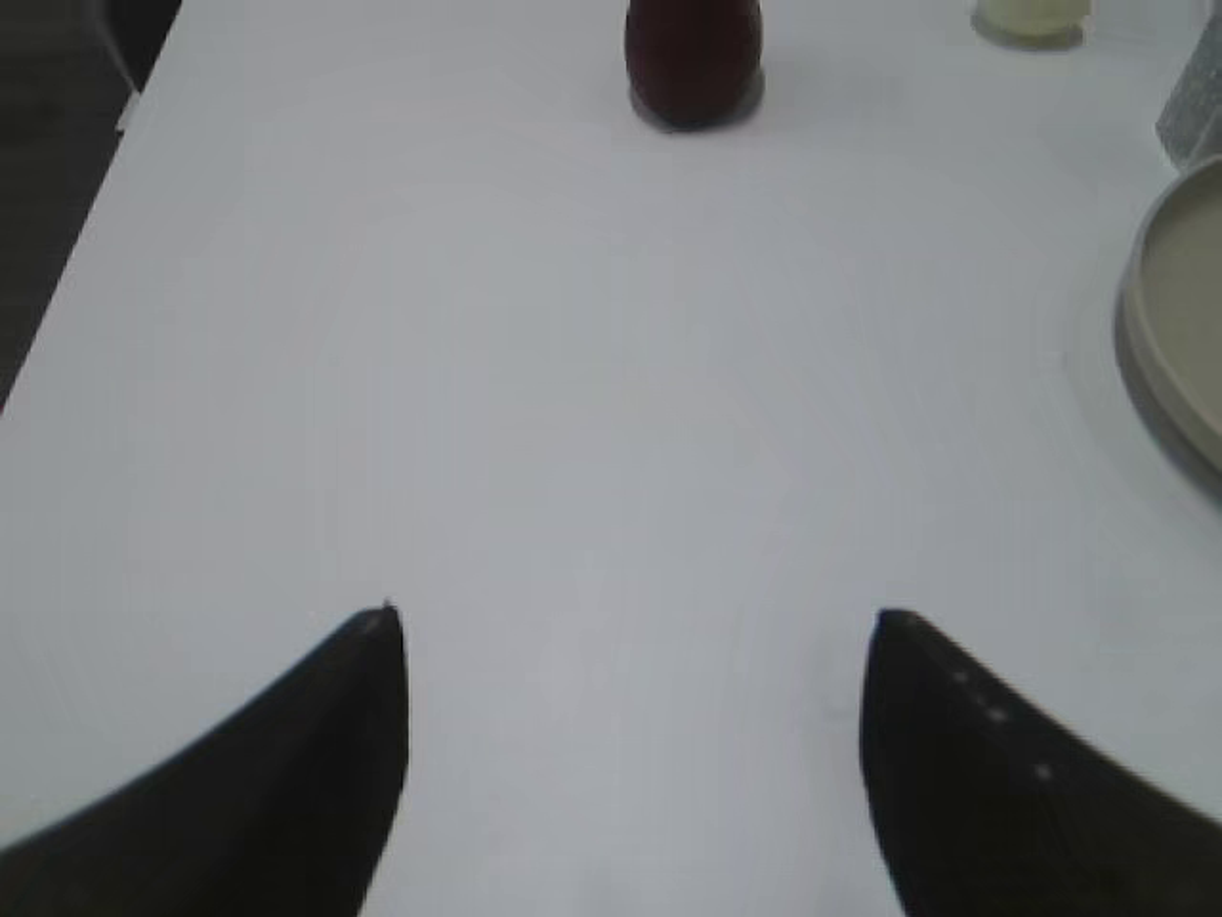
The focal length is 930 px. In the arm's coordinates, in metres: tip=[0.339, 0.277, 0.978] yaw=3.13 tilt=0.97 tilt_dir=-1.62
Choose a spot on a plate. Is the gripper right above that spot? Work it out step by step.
Plate: pixel (1167, 316)
Spot straight below the gripper: below the picture
Gap right in the picture ≈ 0.239 m
Gap up in the picture ≈ 0.231 m
Picture right, in the arm's axes = (cos(yaw), sin(yaw)) = (cos(3.13), sin(3.13)) = (-1.000, 0.012)
Picture up, in the arm's axes = (-sin(yaw), cos(yaw)) = (-0.012, -1.000)
Move = gap right × picture right + gap up × picture up = 0.239 × (-1.000, 0.012) + 0.231 × (-0.012, -1.000) = (-0.242, -0.228) m
New position = tip + move = (0.339, 0.277) + (-0.242, -0.228) = (0.097, 0.049) m
Distance to move = √((-0.242)² + (-0.228)²) = 0.332 m
Lined up (within 0.02 m)? 0.332 ≥ 0.02, so no
